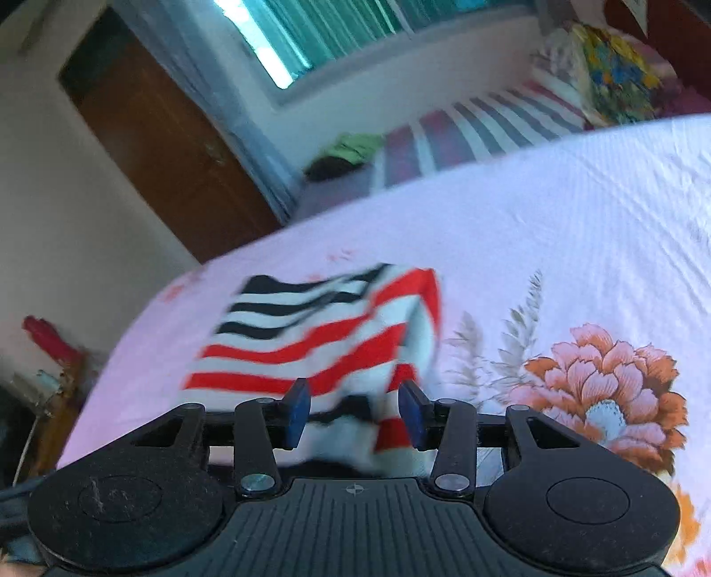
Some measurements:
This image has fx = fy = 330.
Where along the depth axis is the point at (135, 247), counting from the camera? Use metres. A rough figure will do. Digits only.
2.1
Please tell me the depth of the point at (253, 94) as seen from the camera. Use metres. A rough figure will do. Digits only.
1.6
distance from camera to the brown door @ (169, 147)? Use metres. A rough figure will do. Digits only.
1.8
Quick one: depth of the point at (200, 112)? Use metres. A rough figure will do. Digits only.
1.6
